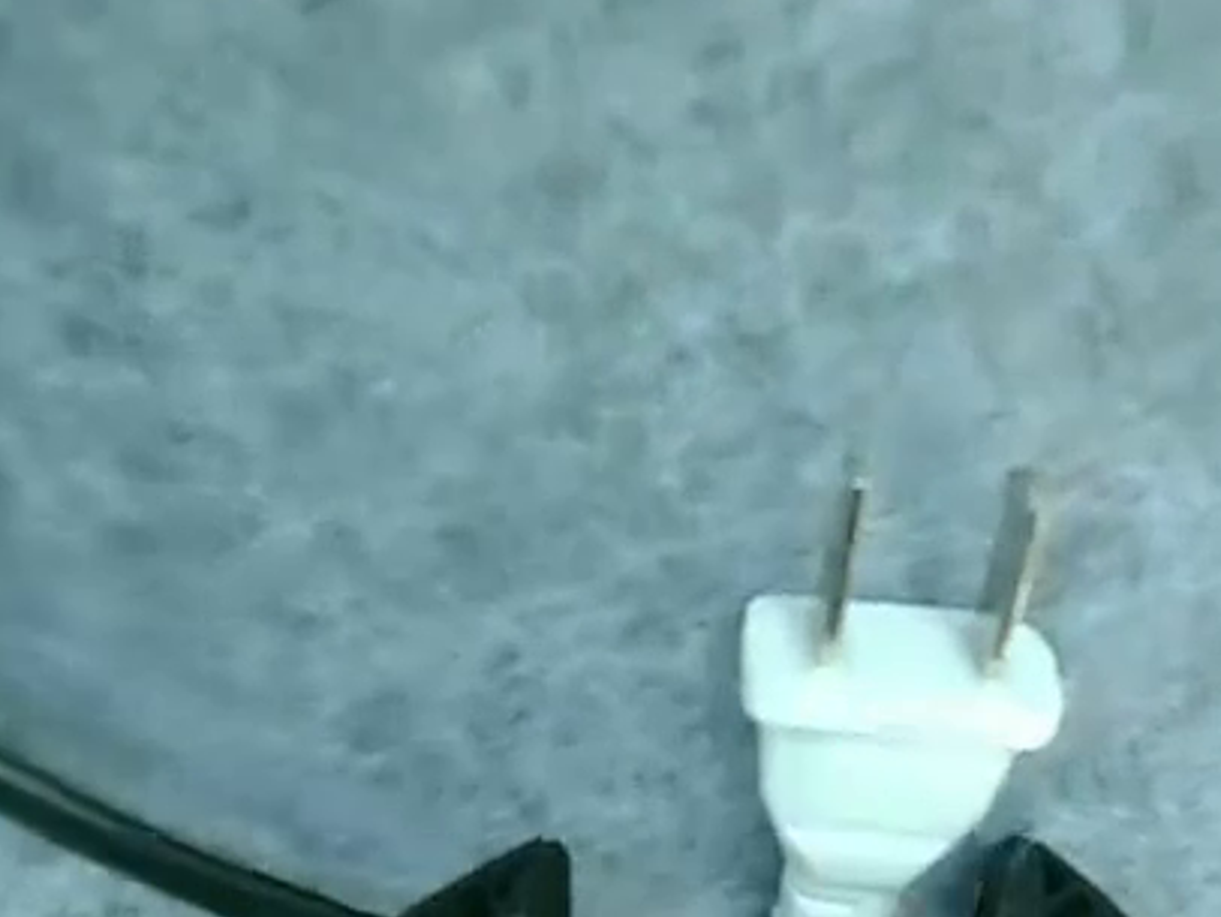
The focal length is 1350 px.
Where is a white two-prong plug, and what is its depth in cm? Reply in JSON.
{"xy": [894, 714], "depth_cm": 10.6}
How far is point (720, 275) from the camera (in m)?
0.100
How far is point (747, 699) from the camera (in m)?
0.109
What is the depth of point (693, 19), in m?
0.092
